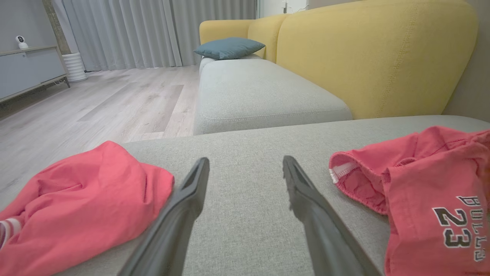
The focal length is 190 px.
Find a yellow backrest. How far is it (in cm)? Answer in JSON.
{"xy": [375, 57], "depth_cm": 59.7}
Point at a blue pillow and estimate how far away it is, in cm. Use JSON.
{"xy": [228, 46], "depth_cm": 155.9}
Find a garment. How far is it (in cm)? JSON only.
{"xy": [421, 180], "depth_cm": 17.7}
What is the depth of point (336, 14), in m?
0.795
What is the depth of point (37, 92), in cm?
214.0
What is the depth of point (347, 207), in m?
0.232
